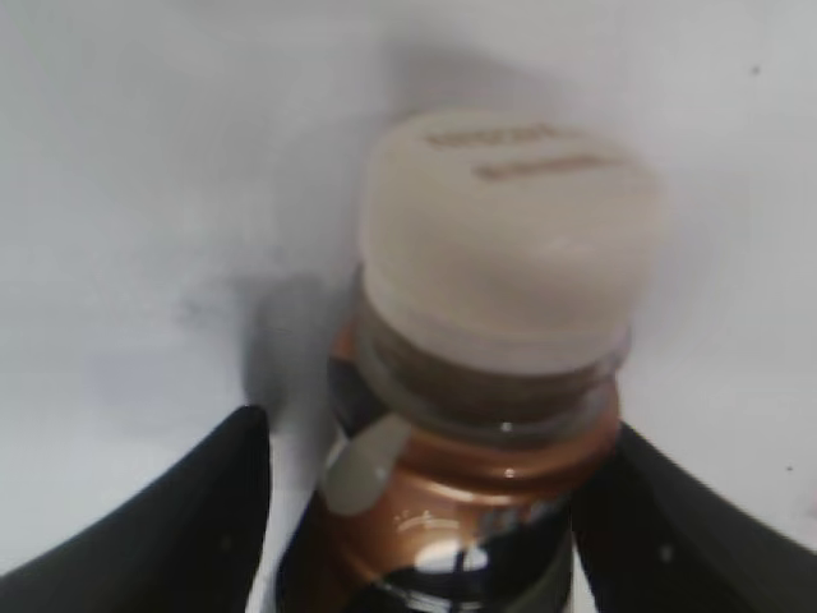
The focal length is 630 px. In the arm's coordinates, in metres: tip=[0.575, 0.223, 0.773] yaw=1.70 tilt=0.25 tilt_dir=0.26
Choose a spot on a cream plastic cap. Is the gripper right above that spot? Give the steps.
Cream plastic cap: at (508, 243)
Going straight down, the gripper lands at: (420, 409)
Offset right in the image: about 0.011 m
Offset up in the image: about 0.049 m
Image right, in the arm's axes = (cos(yaw), sin(yaw)) = (cos(1.70), sin(1.70)) = (-0.129, 0.992)
Image up, in the arm's axes = (-sin(yaw), cos(yaw)) = (-0.992, -0.129)
Move = offset right * image right + offset up * image up = 0.011 * (-0.129, 0.992) + 0.049 * (-0.992, -0.129) = (-0.050, 0.005) m
New position = tip + move = (0.575, 0.223) + (-0.050, 0.005) = (0.525, 0.228) m
Length of the move = sqrt((-0.050)^2 + 0.005^2) = 0.050 m
Lined up (within 0.02 m)? 0.050 >= 0.02, so no
